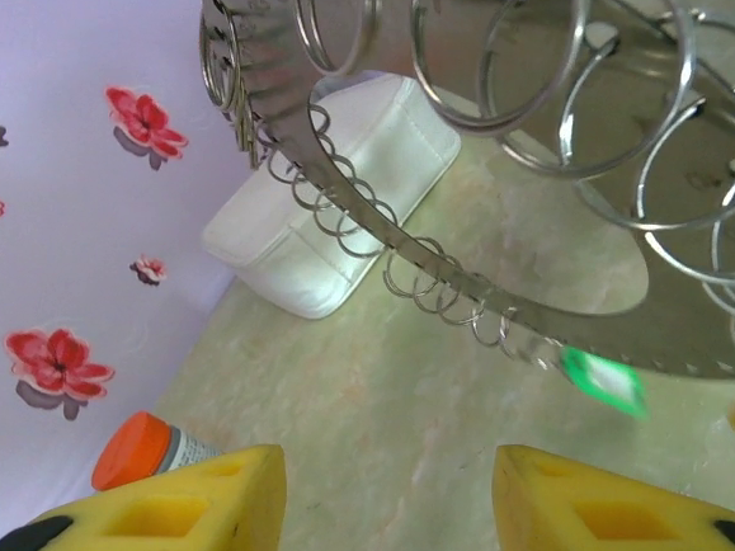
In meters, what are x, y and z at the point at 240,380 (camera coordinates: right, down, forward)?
(-0.128, 0.106, 0.506)

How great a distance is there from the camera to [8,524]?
53.4 cm

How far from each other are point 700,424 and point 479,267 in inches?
7.42

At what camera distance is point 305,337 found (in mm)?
475

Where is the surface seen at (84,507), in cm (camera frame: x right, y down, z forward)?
(-3.8, 3.1, 6.8)

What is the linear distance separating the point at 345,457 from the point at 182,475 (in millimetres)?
273

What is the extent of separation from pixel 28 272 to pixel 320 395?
40.6cm

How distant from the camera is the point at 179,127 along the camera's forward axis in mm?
724

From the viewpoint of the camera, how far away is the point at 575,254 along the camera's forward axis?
313 mm

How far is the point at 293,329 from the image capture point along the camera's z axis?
19.75 inches

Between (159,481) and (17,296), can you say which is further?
(17,296)

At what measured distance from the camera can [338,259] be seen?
45.5 cm

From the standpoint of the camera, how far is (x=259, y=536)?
7.9cm

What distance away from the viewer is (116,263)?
64.3cm

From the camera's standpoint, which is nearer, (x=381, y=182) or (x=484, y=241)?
(x=484, y=241)

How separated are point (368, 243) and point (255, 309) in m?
0.199

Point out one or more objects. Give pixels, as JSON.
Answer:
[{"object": "keyring", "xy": [394, 252]}]

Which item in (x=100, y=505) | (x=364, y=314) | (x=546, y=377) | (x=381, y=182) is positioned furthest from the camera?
(x=381, y=182)
